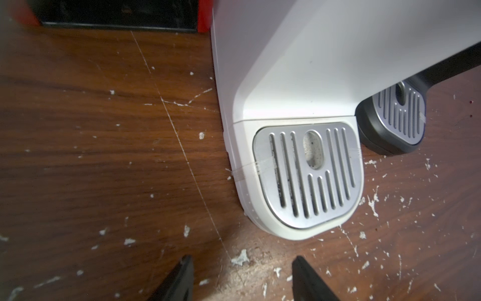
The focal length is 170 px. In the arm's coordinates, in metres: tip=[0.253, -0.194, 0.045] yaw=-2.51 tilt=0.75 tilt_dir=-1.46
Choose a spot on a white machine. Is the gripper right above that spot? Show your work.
White machine: at (299, 91)
Going straight down, the gripper lands at: (224, 242)
Offset right in the picture ≈ 0.032 m
Offset up in the picture ≈ 0.092 m
Picture right, in the arm's axes = (cos(yaw), sin(yaw)) = (cos(-2.51), sin(-2.51)) = (-0.807, -0.590)
Picture up, in the arm's axes = (-sin(yaw), cos(yaw)) = (0.590, -0.807)
Move = offset right × picture right + offset up × picture up = 0.032 × (-0.807, -0.590) + 0.092 × (0.590, -0.807) = (0.028, -0.093) m
Target = tip + move = (0.253, -0.194) + (0.028, -0.093) = (0.281, -0.287) m
Distance to move = √(0.028² + (-0.093)²) = 0.097 m
Lined up (within 0.02 m)? 0.097 ≥ 0.02, so no
